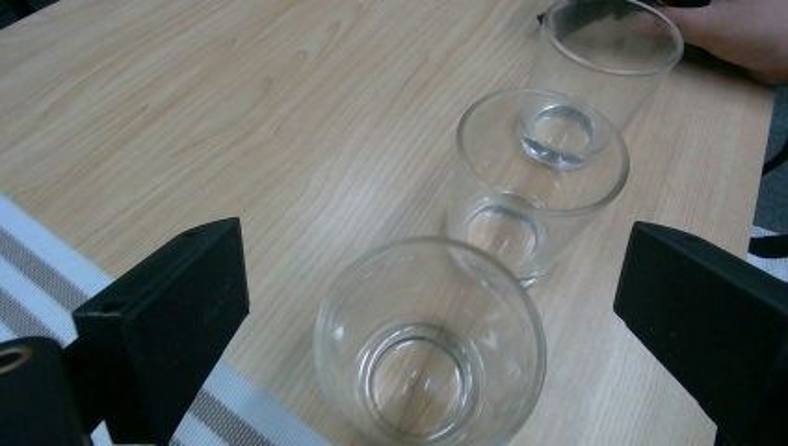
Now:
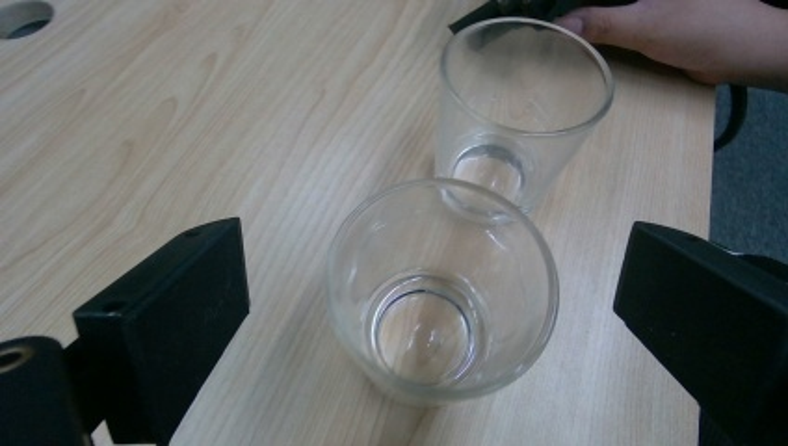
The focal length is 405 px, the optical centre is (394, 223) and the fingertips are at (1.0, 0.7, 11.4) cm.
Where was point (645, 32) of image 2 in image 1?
[713, 31]
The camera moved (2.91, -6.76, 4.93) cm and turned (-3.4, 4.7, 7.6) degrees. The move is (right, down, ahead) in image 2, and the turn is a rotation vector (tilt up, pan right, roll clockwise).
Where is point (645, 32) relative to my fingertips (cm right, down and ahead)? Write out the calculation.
In image 1: (713, 31)
Lens distortion: small
Without the rotation = (713, 31) rotated by (3.4, -4.7, -7.6) degrees = (643, -25)
Parallax in y = -25 - 32 = -57 px
Pixels from centre = -25 - 223 = -248 px
Depth = (focal length * move down - pixels from centre * move ahead) / parallax = (405 * (-6.76) - (-248) * 4.93) / (-57) = (-2737.8 - (-1222.64)) / (-57) = -1515.16 / (-57) = 26.6 cm
Right of the camera ~ 16.7 cm
Down from the camera ~ -12.8 cm
Offset = (right, down, depth) - fingertips = (16.7, -12.8, 26.6) - (1.0, 0.7, 11.4) = (15.7, -13.5, 15.2) cm
Would the fingertips close on that exact spot? no
